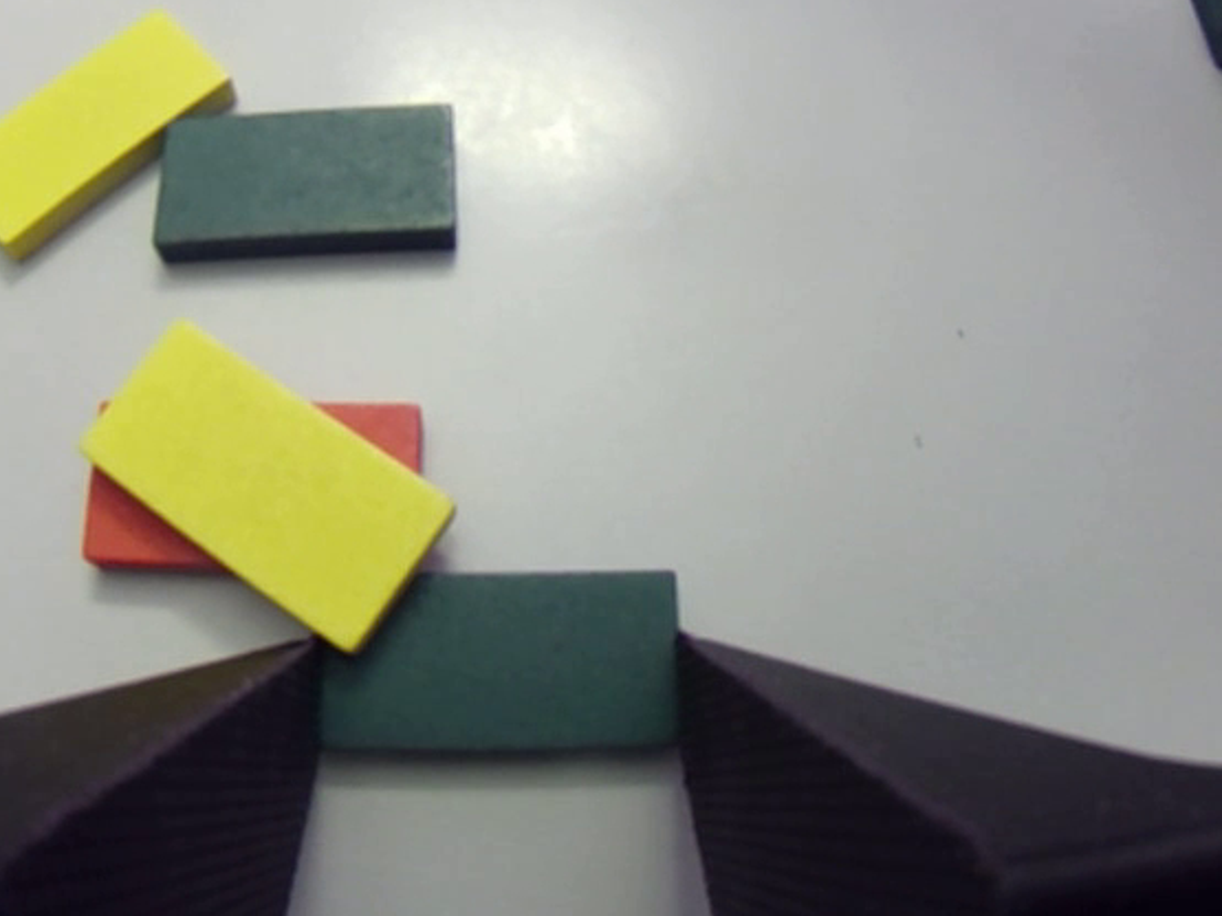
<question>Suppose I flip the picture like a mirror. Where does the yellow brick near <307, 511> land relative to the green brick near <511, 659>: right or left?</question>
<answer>right</answer>
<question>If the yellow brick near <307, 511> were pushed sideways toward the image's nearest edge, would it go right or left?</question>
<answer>left</answer>
